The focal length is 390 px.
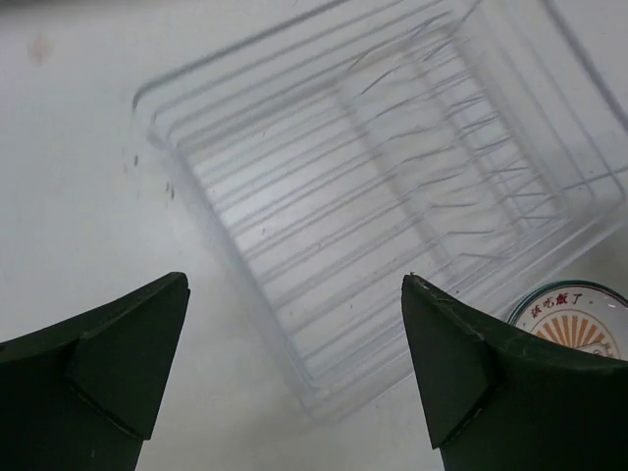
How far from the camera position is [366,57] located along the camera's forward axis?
1.475 feet

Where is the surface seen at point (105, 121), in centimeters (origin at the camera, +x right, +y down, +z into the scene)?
(-20.7, -12.1, 39.3)

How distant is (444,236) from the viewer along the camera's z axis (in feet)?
1.448

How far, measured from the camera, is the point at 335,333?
1.340ft

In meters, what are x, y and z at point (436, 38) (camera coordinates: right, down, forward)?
(0.159, -0.246, 0.469)

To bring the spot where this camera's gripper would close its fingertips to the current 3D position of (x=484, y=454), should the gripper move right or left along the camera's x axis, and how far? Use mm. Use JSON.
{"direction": "right", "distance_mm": 44}

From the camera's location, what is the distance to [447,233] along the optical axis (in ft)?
1.454

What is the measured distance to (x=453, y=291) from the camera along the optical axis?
43.6cm

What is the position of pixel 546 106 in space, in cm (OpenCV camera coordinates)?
(30.5, -16.9, 48.5)

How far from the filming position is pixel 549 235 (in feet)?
1.526

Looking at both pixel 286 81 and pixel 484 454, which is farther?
pixel 286 81

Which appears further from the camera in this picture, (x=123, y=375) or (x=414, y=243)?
(x=414, y=243)

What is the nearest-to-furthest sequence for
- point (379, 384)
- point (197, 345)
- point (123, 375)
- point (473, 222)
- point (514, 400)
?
point (514, 400), point (123, 375), point (197, 345), point (379, 384), point (473, 222)

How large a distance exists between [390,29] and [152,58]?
0.905ft

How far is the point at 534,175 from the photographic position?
0.471 m

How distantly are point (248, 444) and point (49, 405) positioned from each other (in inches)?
13.98

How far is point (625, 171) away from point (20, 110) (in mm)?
711

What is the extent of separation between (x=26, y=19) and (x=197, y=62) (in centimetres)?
17.4

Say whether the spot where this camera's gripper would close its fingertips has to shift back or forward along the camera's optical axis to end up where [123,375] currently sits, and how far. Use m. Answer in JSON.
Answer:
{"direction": "back", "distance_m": 0.050}

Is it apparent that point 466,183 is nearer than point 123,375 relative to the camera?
No

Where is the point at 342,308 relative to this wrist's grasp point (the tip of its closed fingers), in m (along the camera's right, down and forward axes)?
(0.044, 0.057, 0.263)

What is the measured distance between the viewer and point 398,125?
0.447 m

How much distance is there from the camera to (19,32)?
38.8cm

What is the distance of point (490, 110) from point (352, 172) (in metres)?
0.197

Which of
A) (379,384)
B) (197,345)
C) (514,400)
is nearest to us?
(514,400)

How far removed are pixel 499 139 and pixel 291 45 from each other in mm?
274

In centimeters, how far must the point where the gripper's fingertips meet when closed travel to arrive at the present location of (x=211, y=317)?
26.4
